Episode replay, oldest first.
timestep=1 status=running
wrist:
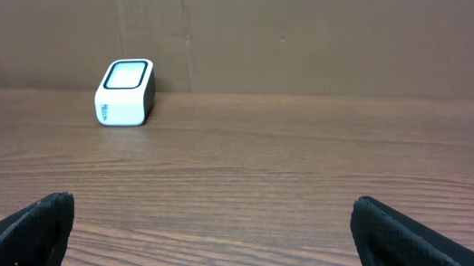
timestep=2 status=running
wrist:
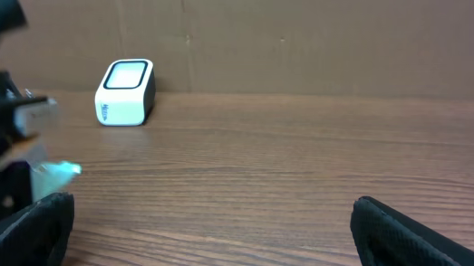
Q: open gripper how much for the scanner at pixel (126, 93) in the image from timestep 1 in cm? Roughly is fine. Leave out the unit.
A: 11
